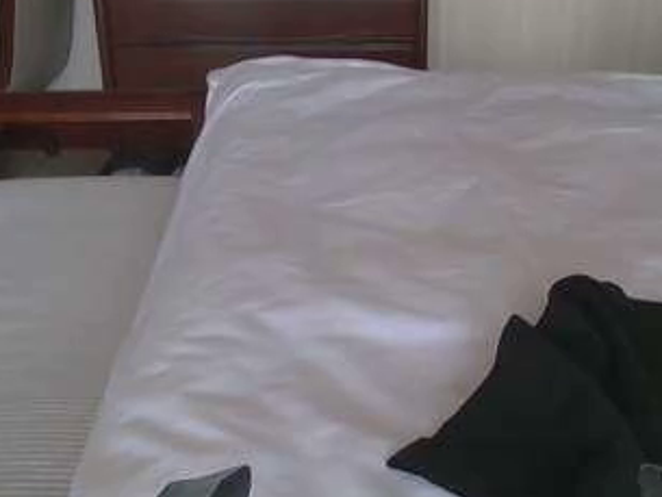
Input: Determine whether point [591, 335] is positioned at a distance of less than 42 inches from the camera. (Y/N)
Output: Y
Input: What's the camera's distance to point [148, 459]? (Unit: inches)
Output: Maybe 18.5 inches.
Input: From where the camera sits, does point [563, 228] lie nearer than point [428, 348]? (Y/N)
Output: N
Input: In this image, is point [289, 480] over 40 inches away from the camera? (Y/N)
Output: N
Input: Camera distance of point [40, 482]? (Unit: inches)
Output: It's roughly 28.9 inches from the lens.
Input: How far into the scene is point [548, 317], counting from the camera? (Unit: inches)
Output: Approximately 22.3 inches.
